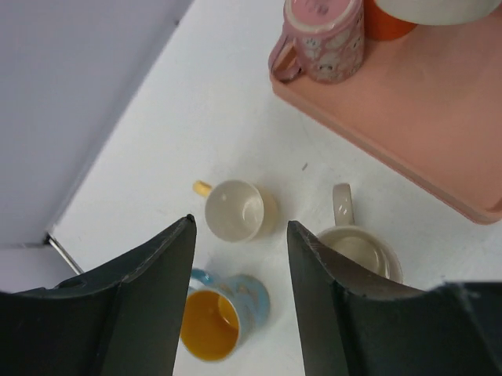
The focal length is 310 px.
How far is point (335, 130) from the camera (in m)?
0.43
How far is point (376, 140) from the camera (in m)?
0.41
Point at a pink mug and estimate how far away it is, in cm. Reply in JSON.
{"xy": [323, 30], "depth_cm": 32.6}
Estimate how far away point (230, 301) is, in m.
0.35
